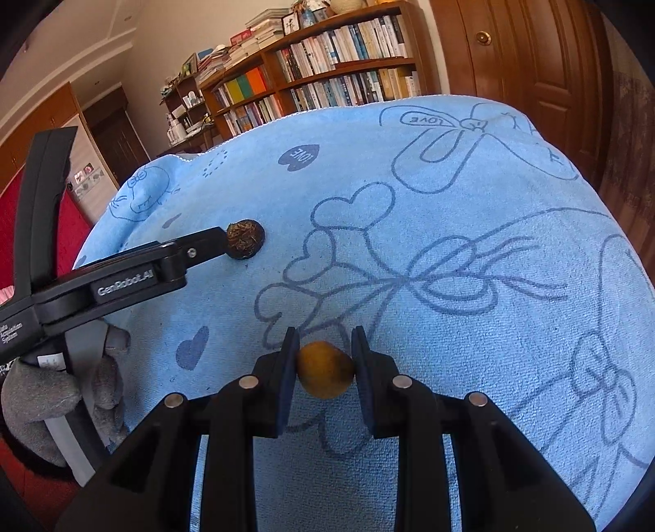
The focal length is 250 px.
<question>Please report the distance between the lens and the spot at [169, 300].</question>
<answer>214mm.</answer>
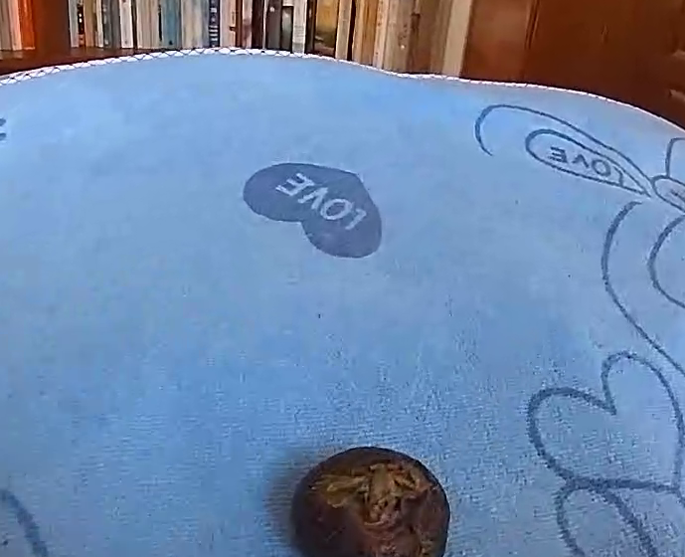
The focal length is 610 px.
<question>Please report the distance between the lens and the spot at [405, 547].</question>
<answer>141mm.</answer>
